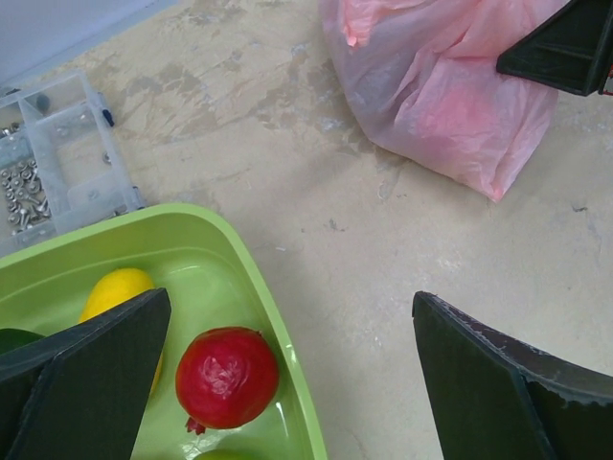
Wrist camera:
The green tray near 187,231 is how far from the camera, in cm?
Around 33.6 centimetres.
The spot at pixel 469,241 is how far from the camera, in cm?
Around 37.1 centimetres.
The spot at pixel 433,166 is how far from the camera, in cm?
Around 35.9 centimetres.
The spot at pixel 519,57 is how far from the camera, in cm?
Around 29.9 centimetres.
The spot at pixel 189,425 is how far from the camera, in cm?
Around 30.6 centimetres.
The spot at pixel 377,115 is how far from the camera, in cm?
Around 36.5 centimetres.
